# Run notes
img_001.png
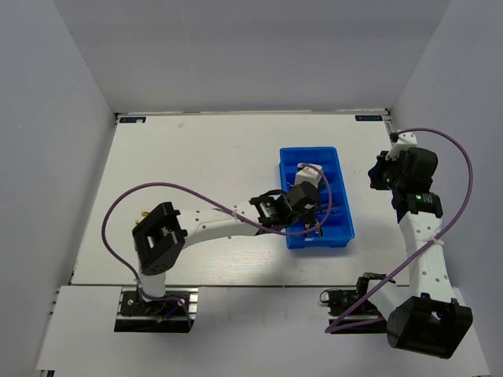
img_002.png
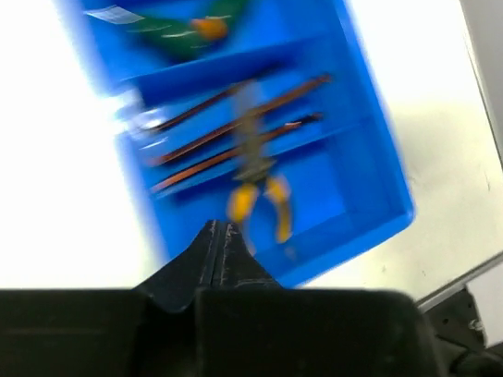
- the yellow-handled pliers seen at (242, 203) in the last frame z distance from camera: 0.287 m
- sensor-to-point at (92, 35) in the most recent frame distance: 0.211 m
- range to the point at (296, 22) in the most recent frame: 0.340 m
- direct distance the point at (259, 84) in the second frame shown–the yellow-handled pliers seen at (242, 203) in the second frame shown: 0.121 m
